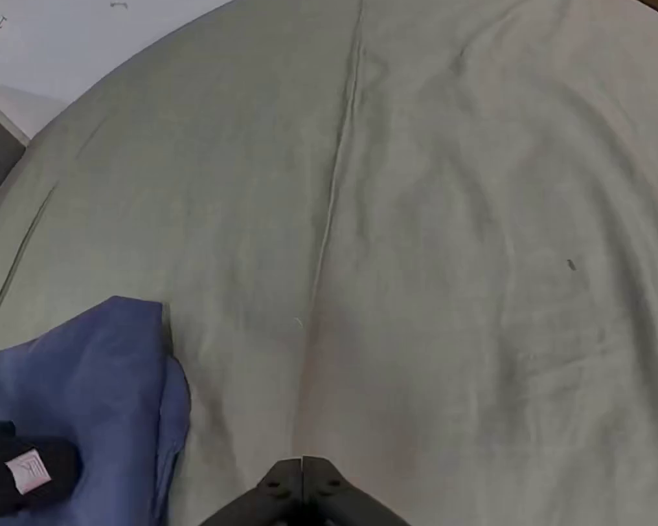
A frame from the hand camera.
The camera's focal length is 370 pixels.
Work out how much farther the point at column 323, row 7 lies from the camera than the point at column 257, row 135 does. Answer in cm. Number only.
17.5
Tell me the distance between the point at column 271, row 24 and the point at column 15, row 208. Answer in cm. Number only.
59.6
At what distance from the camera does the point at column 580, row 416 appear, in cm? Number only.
12.3
